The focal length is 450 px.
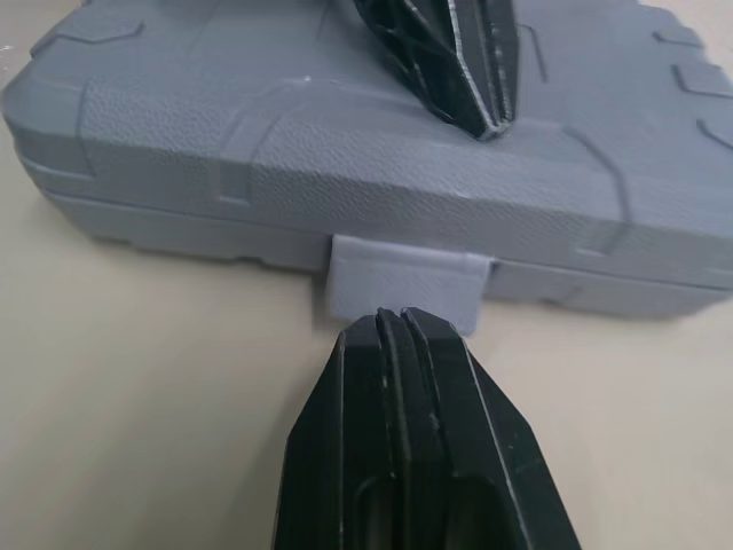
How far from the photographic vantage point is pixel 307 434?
0.061 m

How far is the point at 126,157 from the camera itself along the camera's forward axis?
9.5 centimetres

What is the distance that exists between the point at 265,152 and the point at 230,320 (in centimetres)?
4.7

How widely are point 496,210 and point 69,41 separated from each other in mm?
101

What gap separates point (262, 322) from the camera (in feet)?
0.387

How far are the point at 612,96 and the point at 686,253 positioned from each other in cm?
4.5

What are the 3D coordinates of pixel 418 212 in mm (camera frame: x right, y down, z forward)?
(10, -13, 94)

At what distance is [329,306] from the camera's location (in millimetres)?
103

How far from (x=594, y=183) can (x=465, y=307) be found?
0.125 ft

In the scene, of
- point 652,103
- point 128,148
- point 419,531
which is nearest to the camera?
point 419,531

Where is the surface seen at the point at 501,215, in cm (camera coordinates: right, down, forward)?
(2.7, -1.2, 9.4)

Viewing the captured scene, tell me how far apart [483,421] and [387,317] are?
3.0 cm

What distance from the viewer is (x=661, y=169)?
3.90 inches

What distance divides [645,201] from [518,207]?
29 mm

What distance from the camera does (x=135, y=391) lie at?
0.107 meters

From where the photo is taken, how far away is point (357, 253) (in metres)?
0.098

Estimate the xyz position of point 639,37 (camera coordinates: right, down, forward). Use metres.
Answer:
(0.083, -0.073, 0.138)

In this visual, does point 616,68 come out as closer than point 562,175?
No

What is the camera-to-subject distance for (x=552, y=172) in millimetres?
94

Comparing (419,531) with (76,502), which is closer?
(419,531)

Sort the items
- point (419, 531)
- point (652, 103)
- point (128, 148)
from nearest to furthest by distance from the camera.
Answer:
point (419, 531) < point (128, 148) < point (652, 103)

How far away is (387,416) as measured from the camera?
6.2 cm

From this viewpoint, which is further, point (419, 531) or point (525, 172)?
point (525, 172)
